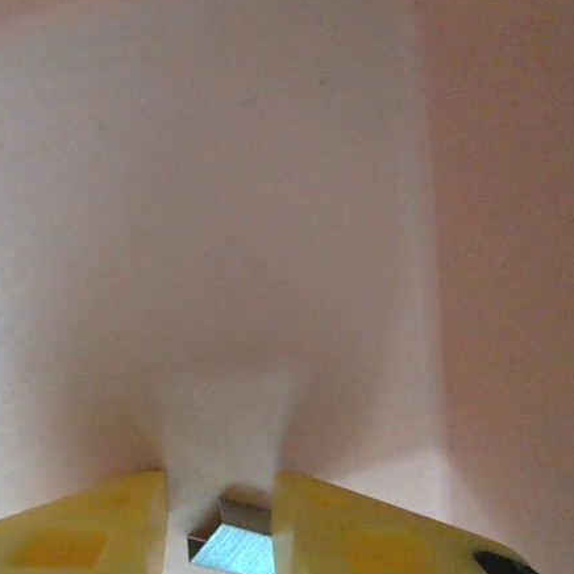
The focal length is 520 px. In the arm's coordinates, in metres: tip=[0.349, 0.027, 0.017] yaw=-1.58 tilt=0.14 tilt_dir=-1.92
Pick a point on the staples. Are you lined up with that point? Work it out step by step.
Staples: pixel (234, 553)
Going straight down, the gripper lands at: (218, 490)
Offset right in the image: about 0.002 m
Offset up in the image: about -0.013 m
Image right, in the arm's axes = (cos(yaw), sin(yaw)) = (cos(-1.58), sin(-1.58)) = (-0.009, -1.000)
Image up, in the arm's axes = (-sin(yaw), cos(yaw)) = (1.000, -0.009)
Move = offset right * image right + offset up * image up = 0.002 * (-0.009, -1.000) + (-0.013) * (1.000, -0.009) = (-0.013, -0.002) m
Goal = tip + move = (0.349, 0.027) + (-0.013, -0.002) = (0.336, 0.025) m
Distance to move = sqrt((-0.013)^2 + (-0.002)^2) = 0.013 m
Lined up (within 0.02 m)? 0.013 < 0.02, so yes
